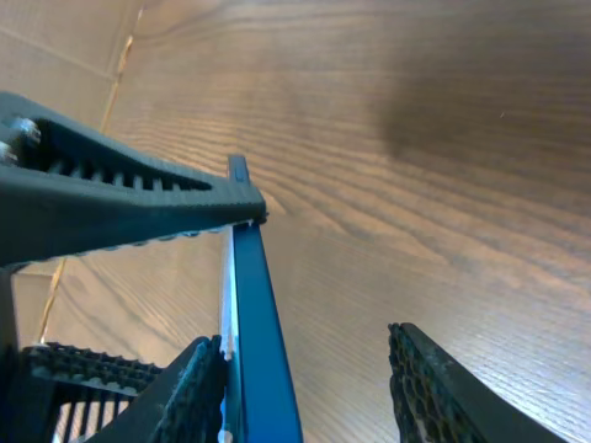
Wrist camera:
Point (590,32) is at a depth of 239 mm.
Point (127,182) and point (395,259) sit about 225 mm from each other.
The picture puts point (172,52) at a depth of 600 mm.
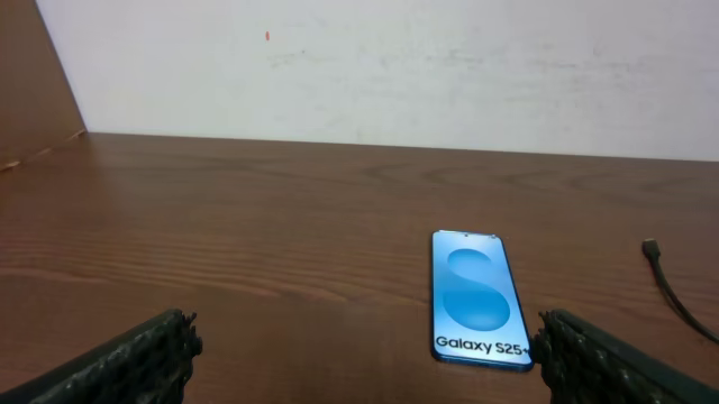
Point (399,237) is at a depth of 399 mm.
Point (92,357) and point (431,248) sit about 325 mm from each other.
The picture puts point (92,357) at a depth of 67 mm.
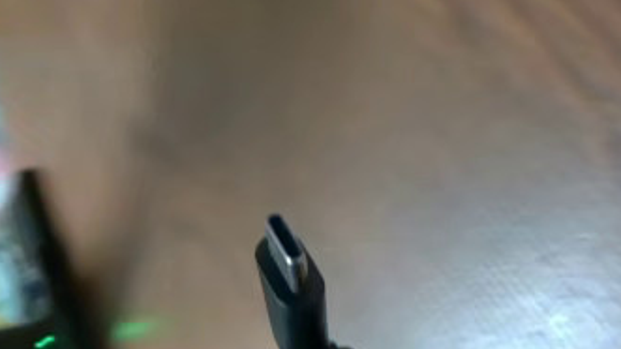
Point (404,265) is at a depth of 260 mm.
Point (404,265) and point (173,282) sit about 193 mm from each other.
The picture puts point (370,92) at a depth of 276 mm.
